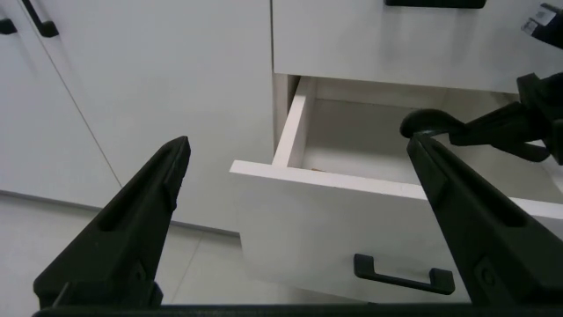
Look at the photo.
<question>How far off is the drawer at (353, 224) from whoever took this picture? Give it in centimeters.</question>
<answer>The drawer at (353, 224) lies at roughly 29.2 centimeters from the camera.</answer>
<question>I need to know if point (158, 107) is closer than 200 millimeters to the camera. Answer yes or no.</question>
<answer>No</answer>
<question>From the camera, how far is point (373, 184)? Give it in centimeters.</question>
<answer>The depth of point (373, 184) is 26.4 centimeters.</answer>
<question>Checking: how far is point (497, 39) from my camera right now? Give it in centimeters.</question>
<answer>The range from the camera to point (497, 39) is 33.9 centimeters.</answer>
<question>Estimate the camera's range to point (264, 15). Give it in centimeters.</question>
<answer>The estimated depth of point (264, 15) from the camera is 37.0 centimeters.</answer>
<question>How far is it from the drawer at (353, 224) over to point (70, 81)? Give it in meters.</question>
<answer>The distance separating the drawer at (353, 224) and point (70, 81) is roughly 0.536 meters.</answer>
